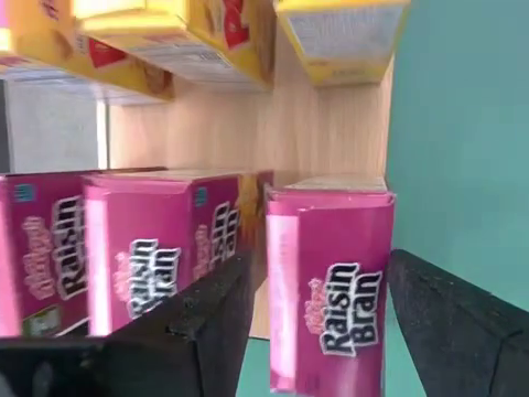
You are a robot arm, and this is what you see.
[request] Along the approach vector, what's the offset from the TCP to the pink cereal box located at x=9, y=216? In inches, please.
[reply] 1.2 inches
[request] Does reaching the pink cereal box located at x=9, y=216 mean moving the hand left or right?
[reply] left
